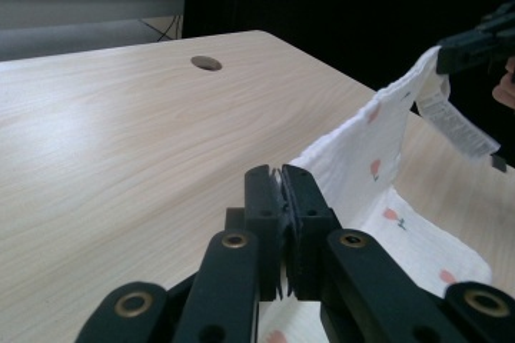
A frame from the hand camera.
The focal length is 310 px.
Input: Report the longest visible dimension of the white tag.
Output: 8.2 cm
